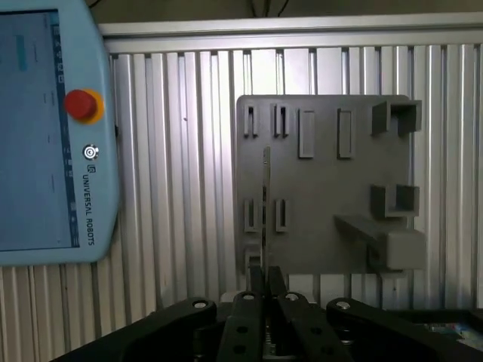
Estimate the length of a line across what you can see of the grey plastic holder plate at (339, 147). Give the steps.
Actual size ≈ 21.4 cm
Opposite edges: (328, 96), (328, 272)
Apparent size = 272 − 96 = 176 px
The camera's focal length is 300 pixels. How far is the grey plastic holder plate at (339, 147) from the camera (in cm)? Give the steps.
Depth = focal length × actual size ÷ apparent size = 300 × 21.4 ÷ 176 = 36.5 cm
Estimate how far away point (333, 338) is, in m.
0.079
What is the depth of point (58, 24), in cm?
31.6
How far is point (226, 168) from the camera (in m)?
0.365
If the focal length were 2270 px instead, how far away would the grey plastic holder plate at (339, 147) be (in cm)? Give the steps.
Depth = focal length × actual size ÷ apparent size = 2270 × 21.4 ÷ 176 = 276.0 cm
